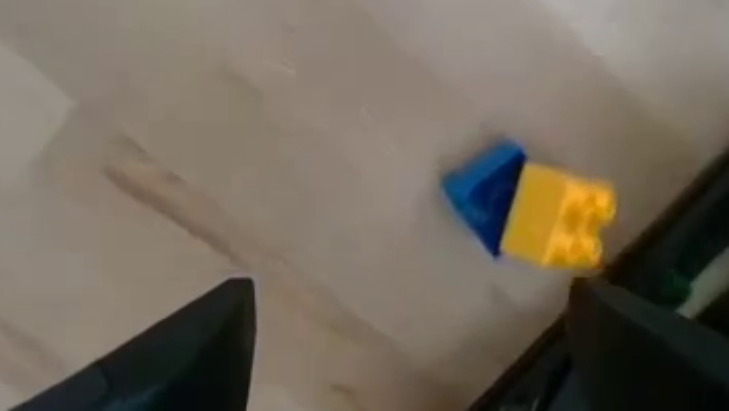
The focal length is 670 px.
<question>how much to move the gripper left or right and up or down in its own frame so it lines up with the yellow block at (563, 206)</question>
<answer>Right: 5.7 cm / down: 2.7 cm.</answer>
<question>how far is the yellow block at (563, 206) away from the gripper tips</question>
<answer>Roughly 13.0 cm.</answer>
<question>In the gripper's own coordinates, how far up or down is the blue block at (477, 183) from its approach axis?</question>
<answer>Down: 2.7 cm.</answer>
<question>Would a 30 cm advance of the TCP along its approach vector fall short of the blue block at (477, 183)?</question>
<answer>No.</answer>
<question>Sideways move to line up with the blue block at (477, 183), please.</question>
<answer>Right: 3.1 cm.</answer>
